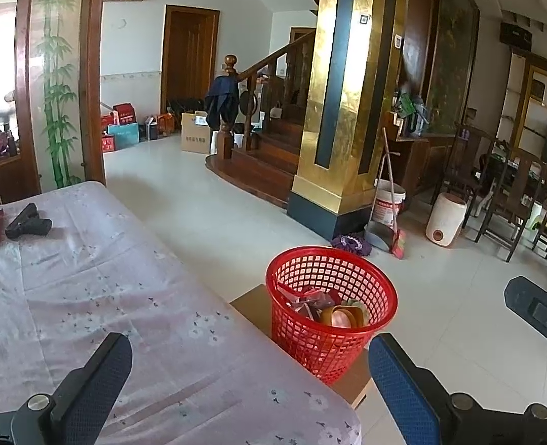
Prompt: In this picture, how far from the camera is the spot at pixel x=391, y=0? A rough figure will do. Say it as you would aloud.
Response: One hundred fifty-four centimetres

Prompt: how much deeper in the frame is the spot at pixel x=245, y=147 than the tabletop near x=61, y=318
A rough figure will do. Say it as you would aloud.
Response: Two hundred eighty-four centimetres

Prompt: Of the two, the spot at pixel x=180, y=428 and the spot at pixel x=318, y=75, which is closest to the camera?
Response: The spot at pixel x=180, y=428

